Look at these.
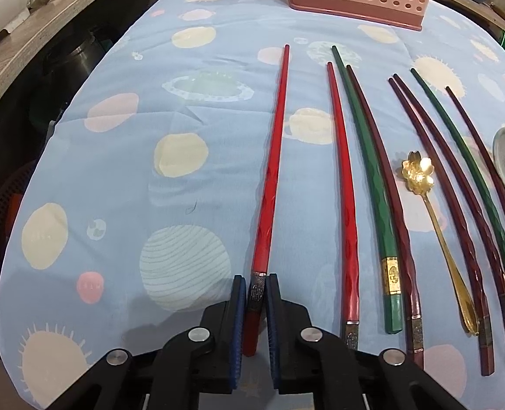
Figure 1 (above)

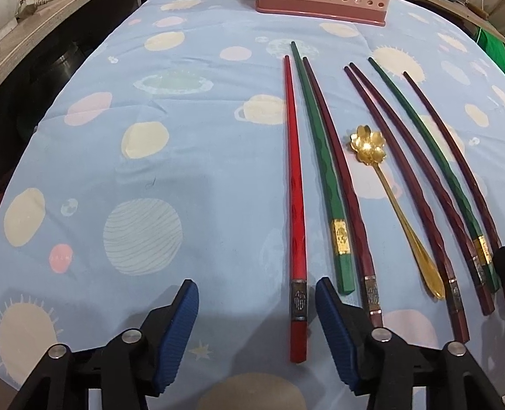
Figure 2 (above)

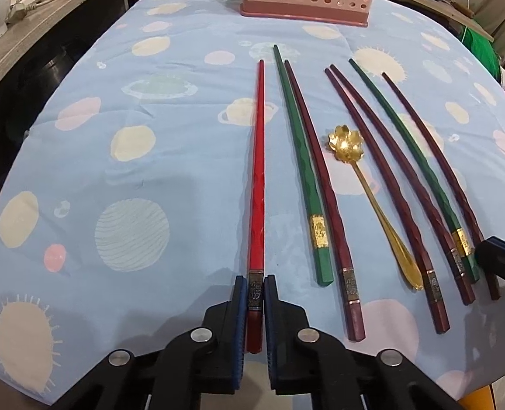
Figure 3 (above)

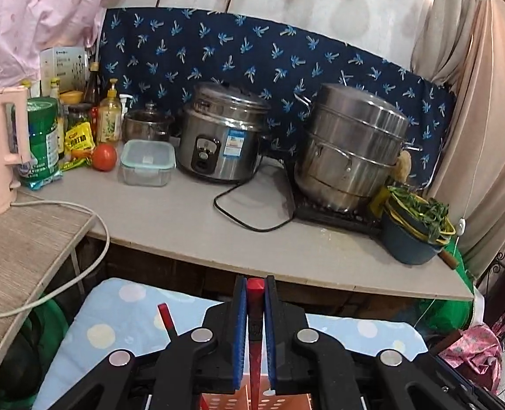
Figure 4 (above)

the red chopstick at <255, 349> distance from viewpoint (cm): 11.7
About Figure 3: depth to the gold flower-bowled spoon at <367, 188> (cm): 16.5
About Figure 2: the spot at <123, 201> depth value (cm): 14.8
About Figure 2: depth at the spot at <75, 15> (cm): 34.5
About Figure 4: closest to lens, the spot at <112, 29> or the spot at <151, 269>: spot at <151, 269>
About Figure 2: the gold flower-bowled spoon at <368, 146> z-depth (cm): 16.1
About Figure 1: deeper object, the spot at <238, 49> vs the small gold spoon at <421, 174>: spot at <238, 49>
